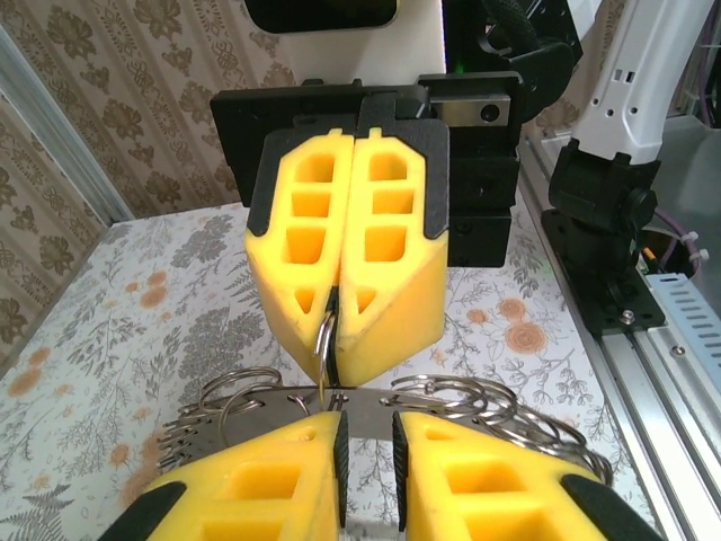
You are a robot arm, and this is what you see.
How far back from the lens is point [198, 310]? Report lengths in meters.
Answer: Roughly 0.584 meters from the viewpoint.
Which one is deeper in the image, point [217, 258] or point [605, 258]?
Answer: Point [217, 258], by depth.
point [656, 345] further from lens than point [304, 195]
True or false?
Answer: true
Depth estimate for point [240, 100], please. Report lengths in meters.
Answer: 0.139 meters or so.
How far does point [589, 489] lie from the point of view of this shot? Report lengths in meters.
Answer: It's roughly 0.061 meters from the lens.
Point [589, 489] is how far from point [217, 258]? Report lengths in meters.
Answer: approx 0.649 meters
Measure how far point [605, 258] and point [304, 195] are from each other. Report lengths in meters.
Answer: Approximately 0.432 meters.
